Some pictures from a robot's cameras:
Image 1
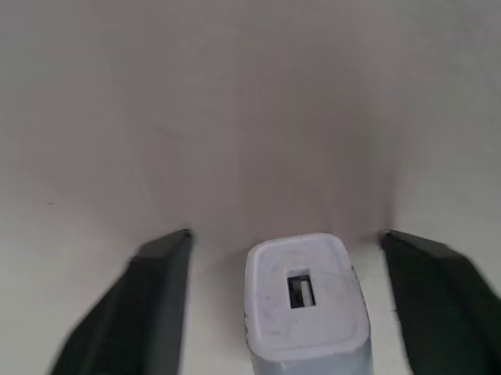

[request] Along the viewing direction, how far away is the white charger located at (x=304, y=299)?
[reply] approximately 89 mm
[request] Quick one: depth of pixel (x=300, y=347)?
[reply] approximately 81 mm
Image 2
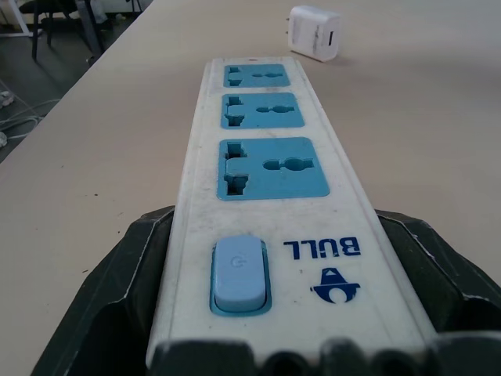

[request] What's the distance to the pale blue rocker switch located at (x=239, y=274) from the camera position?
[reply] approximately 64 mm
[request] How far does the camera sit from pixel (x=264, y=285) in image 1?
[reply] approximately 91 mm
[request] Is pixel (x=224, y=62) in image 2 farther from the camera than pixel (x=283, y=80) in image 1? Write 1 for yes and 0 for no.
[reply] 1
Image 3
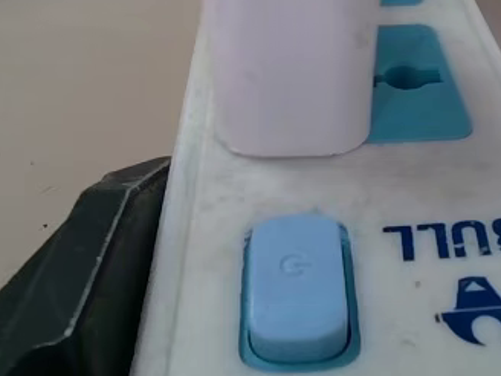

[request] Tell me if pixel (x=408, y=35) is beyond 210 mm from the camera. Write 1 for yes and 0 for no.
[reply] 0
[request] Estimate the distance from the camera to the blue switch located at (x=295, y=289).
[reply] approximately 68 mm
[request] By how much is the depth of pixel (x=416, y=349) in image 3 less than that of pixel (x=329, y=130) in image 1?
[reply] 28 mm
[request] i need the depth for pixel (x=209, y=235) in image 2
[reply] approximately 75 mm
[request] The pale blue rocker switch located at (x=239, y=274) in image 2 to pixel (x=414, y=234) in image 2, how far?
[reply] approximately 42 mm
